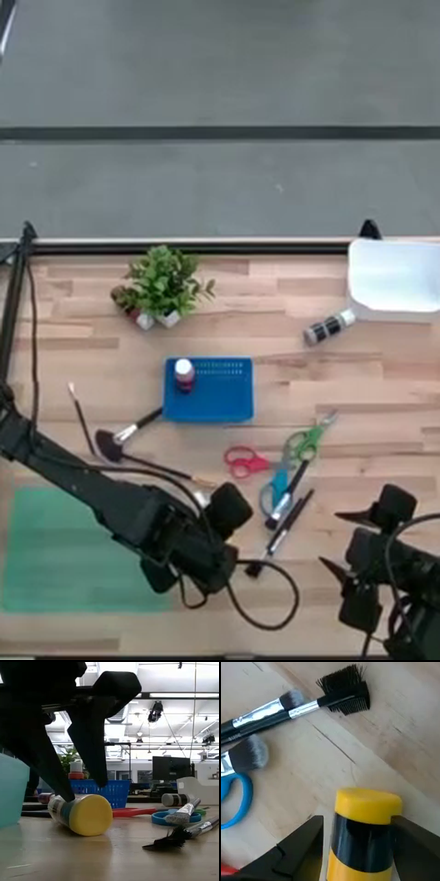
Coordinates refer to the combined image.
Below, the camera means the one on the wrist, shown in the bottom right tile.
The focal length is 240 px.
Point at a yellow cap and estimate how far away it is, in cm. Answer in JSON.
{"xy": [365, 807], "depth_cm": 10.7}
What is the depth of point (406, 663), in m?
0.123
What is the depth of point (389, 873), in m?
0.118
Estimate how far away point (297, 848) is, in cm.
7.2
